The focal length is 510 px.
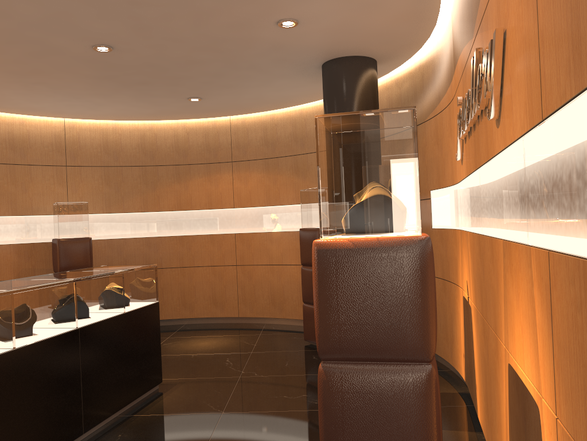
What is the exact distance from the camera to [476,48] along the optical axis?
2.67 meters

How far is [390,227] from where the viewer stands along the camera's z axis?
199 centimetres

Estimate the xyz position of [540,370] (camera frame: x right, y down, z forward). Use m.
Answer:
(0.85, 0.52, 1.76)

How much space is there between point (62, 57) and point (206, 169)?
11.2 ft

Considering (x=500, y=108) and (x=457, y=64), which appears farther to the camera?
(x=457, y=64)

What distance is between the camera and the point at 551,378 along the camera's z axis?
1.61 meters

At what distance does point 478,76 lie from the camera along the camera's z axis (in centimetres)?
263

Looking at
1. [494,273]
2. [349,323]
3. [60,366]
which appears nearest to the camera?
[349,323]

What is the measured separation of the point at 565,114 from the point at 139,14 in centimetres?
366

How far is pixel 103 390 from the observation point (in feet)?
13.4

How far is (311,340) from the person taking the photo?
6478mm

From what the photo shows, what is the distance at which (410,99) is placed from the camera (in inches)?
229

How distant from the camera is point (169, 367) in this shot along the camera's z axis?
577cm

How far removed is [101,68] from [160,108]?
6.36 feet

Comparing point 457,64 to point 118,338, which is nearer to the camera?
point 457,64

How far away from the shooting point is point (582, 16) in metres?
1.19

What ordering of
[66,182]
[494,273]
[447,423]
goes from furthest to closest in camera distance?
[66,182] > [447,423] > [494,273]

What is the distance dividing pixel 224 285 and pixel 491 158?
6145 millimetres

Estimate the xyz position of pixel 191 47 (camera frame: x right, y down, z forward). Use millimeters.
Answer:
(-988, -1673, 4936)

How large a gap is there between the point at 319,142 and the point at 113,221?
22.1 ft

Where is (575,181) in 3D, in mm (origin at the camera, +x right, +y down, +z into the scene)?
(726, -100, 1308)

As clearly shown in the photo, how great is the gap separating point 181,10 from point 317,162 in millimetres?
2682

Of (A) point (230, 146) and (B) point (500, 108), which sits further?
(A) point (230, 146)
